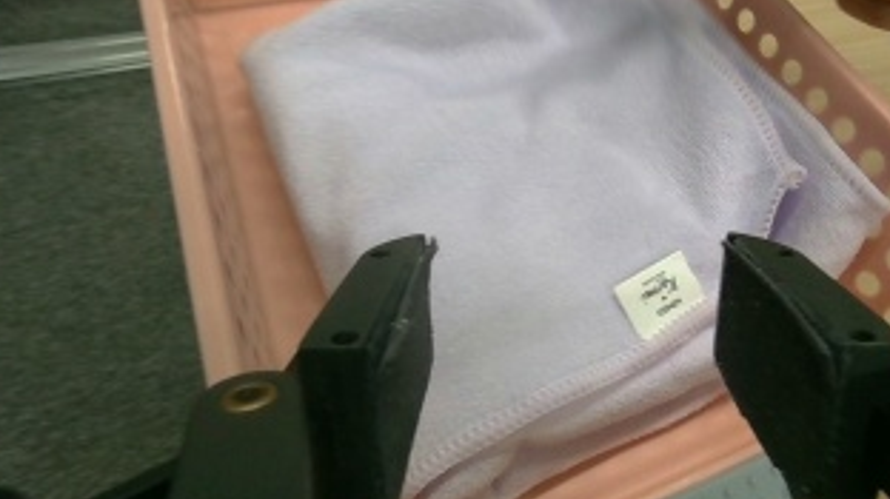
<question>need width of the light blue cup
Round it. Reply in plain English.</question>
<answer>I don't see a light blue cup.</answer>
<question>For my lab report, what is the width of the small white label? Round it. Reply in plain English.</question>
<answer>Around 2 centimeters across.</answer>
